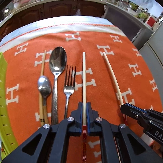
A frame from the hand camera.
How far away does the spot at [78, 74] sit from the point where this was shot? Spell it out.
Sixteen centimetres
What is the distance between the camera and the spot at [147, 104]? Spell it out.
Sixteen centimetres
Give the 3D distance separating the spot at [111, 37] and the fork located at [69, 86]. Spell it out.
Twenty-five centimetres
